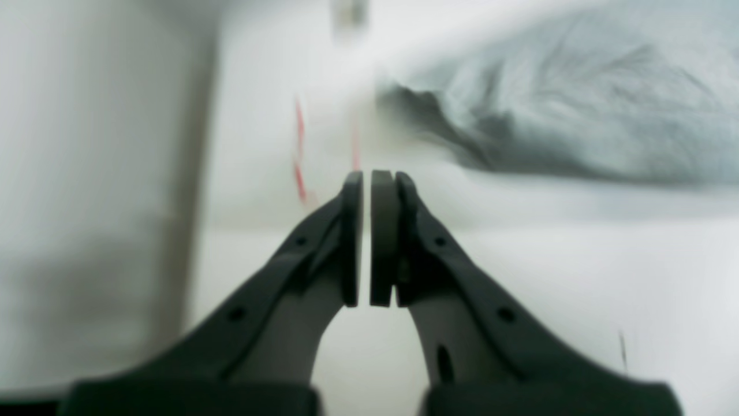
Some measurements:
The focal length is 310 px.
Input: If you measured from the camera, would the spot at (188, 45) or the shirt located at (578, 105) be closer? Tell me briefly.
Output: The shirt located at (578, 105) is the nearer one.
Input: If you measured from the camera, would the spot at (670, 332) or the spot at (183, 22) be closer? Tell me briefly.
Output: The spot at (670, 332) is the nearer one.
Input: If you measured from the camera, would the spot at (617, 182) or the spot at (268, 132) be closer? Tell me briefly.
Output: The spot at (617, 182) is the nearer one.
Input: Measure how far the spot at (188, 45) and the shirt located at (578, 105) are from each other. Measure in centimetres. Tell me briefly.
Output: They're about 65.4 cm apart.
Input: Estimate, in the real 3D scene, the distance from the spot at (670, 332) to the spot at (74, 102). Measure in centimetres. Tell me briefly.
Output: Straight line: 72.9 cm.
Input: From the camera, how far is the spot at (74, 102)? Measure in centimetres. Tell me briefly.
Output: Approximately 43.6 cm.
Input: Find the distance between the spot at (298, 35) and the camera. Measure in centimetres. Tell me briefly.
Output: I'd estimate 45.3 cm.
